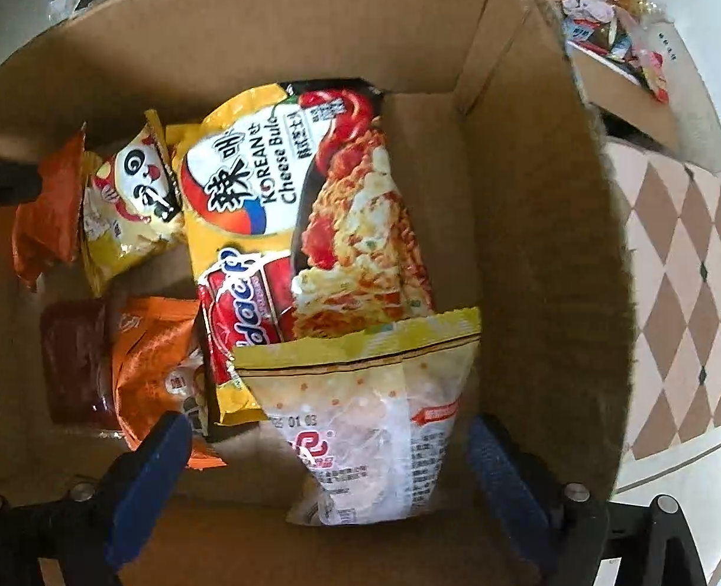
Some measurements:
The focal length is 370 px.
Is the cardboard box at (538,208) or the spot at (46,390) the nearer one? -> cardboard box at (538,208)
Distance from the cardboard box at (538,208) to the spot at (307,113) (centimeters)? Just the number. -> 10.4
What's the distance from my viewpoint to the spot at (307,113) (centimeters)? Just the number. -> 14.8
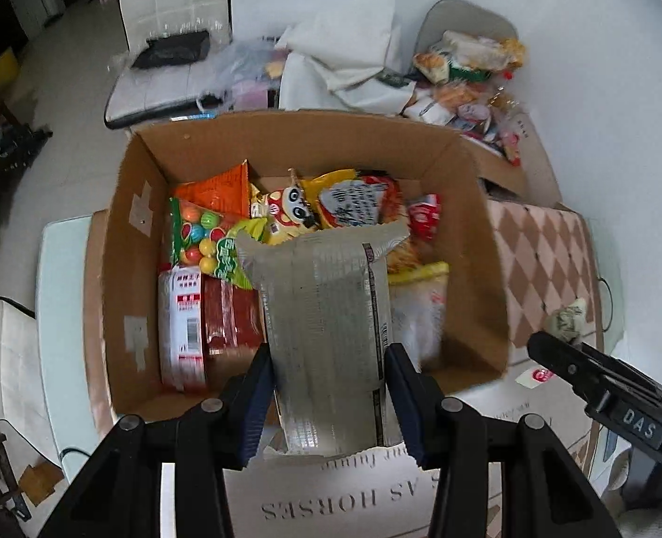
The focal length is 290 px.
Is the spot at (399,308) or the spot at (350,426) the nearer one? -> spot at (350,426)
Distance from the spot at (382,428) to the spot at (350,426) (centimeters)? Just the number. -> 1.4
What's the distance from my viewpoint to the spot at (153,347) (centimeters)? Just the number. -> 23.4
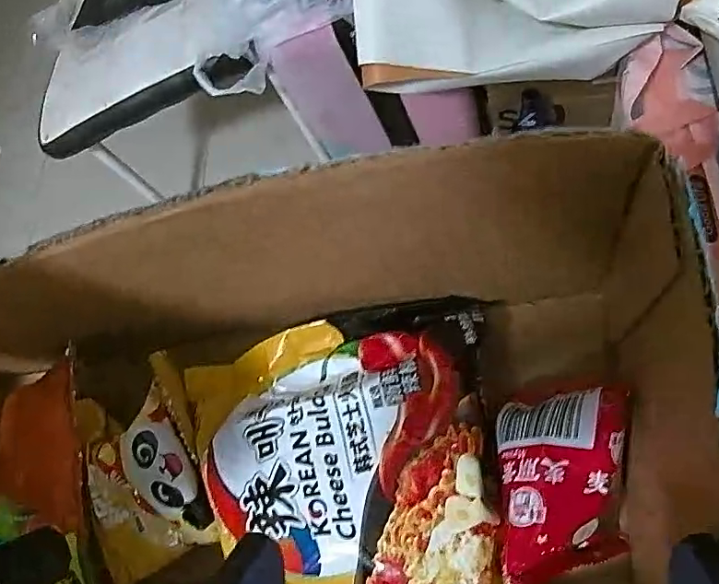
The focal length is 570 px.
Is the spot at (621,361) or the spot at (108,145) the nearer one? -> spot at (621,361)
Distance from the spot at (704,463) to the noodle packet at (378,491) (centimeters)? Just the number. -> 9.6
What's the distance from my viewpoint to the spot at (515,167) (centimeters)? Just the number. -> 11.6
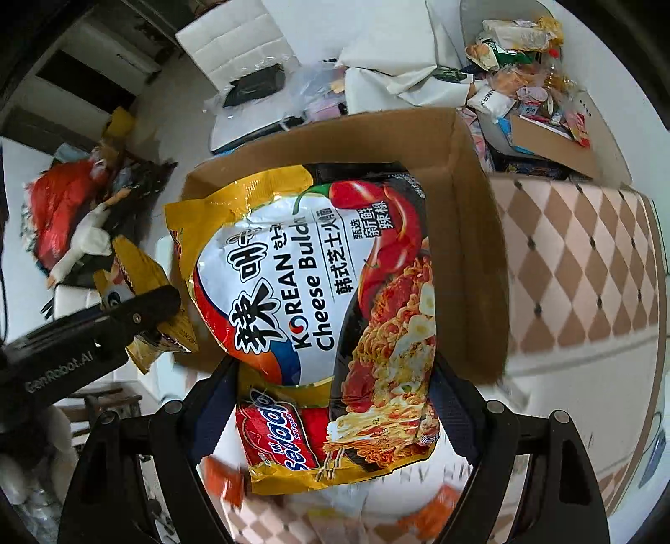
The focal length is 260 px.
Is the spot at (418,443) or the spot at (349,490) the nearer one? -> spot at (418,443)
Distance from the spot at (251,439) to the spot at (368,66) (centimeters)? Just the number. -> 75.3
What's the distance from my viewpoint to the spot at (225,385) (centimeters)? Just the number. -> 7.9
